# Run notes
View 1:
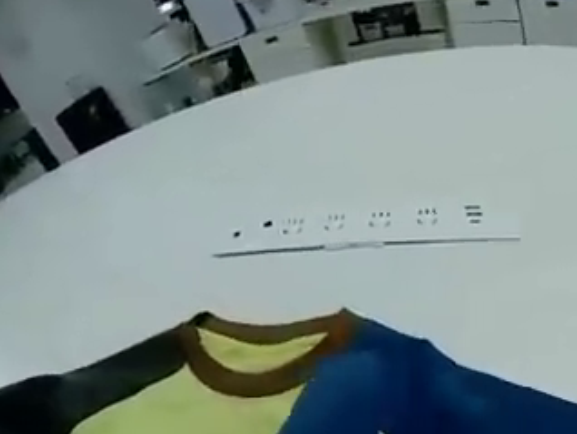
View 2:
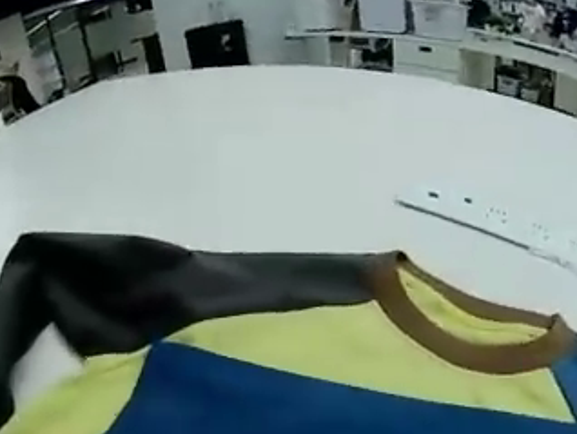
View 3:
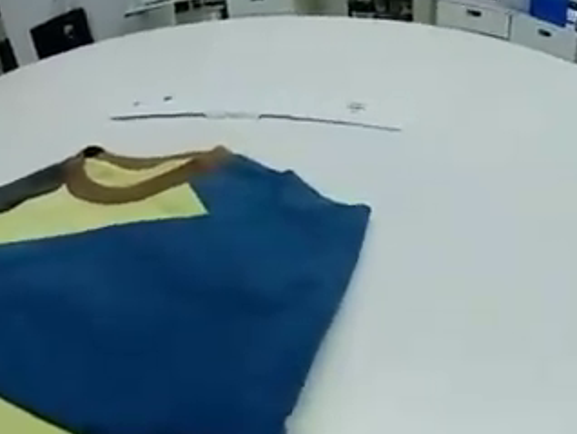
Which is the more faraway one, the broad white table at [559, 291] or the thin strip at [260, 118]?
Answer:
The thin strip is more distant.
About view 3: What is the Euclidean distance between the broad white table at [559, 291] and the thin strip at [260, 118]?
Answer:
Estimated: 1 foot.
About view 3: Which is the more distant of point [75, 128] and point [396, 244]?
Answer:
Point [75, 128] is the more distant one.
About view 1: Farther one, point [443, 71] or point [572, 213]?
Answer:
Point [443, 71].
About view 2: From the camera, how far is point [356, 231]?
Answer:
Looks like 1 foot.
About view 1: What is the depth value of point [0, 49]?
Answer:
7 feet, roughly.
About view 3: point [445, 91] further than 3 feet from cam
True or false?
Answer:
false
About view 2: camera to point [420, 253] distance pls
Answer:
Depth: 1 foot.
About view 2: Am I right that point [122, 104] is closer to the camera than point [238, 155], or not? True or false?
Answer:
false
